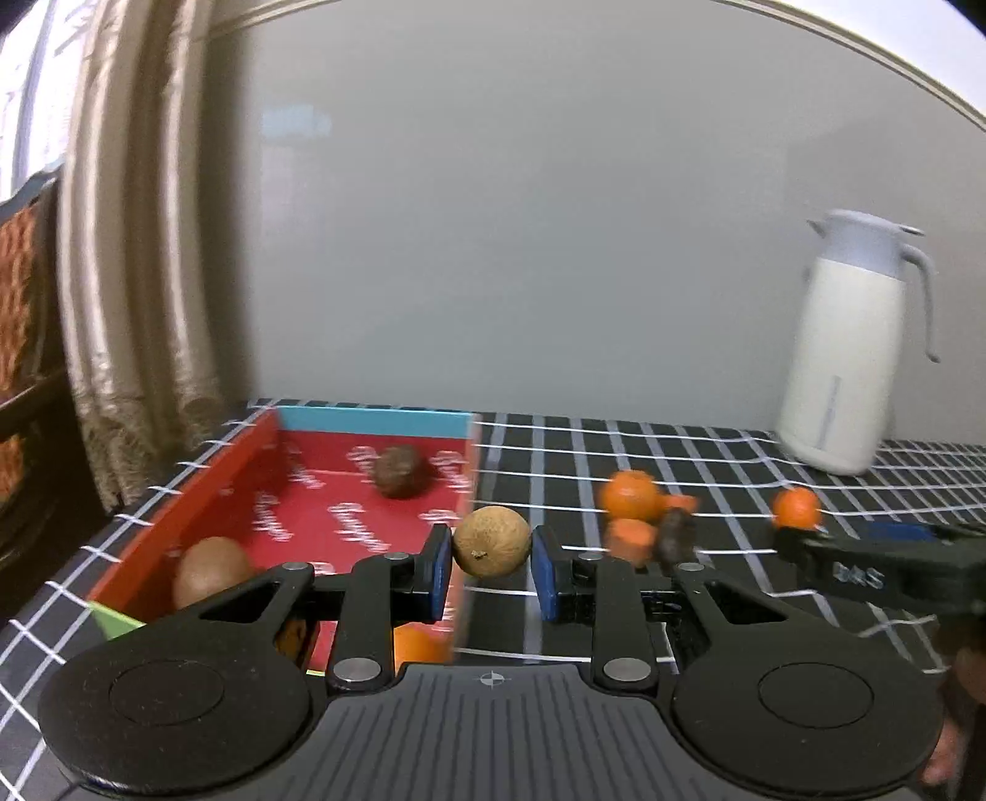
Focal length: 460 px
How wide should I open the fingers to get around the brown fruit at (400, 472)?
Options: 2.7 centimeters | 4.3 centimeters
4.3 centimeters
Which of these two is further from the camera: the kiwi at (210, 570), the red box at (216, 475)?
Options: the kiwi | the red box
the red box
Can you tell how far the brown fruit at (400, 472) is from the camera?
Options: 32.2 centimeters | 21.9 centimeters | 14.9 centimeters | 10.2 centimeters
32.2 centimeters
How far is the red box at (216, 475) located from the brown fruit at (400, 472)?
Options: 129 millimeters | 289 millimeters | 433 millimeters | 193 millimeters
129 millimeters
